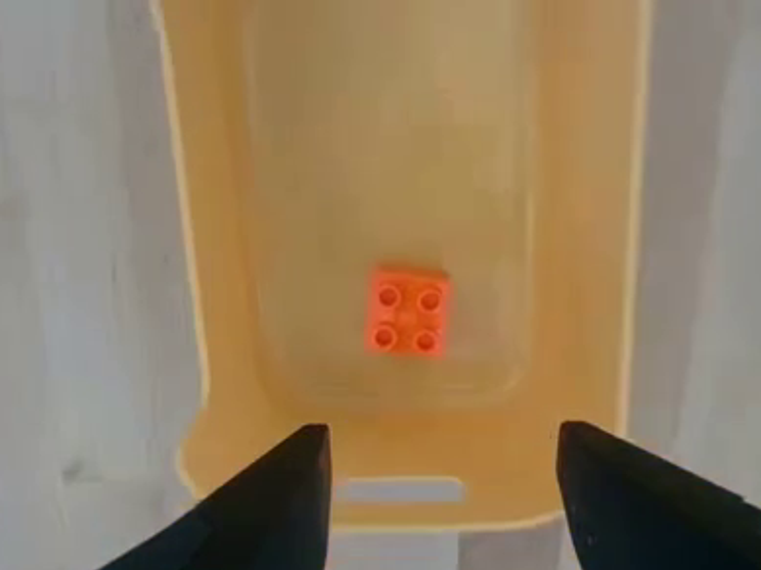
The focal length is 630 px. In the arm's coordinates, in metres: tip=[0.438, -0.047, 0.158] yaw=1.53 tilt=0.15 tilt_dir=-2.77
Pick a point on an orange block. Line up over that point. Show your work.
Orange block: at (409, 310)
Going straight down, the gripper lands at: (433, 315)
Gap right in the picture: about -0.009 m
Gap up in the picture: about 0.003 m
Picture right, in the arm's axes = (cos(yaw), sin(yaw)) = (cos(1.53), sin(1.53)) = (0.041, 0.999)
Picture up, in the arm's axes = (-sin(yaw), cos(yaw)) = (-0.999, 0.041)
Move = gap right * picture right + gap up * picture up = -0.009 * (0.041, 0.999) + 0.003 * (-0.999, 0.041) = (-0.003, -0.009) m
Goal = tip + move = (0.438, -0.047) + (-0.003, -0.009) = (0.435, -0.056) m
Distance to move = sqrt((-0.003)^2 + (-0.009)^2) = 0.009 m
Lined up before moving (within 0.02 m)? 0.009 < 0.02, so yes
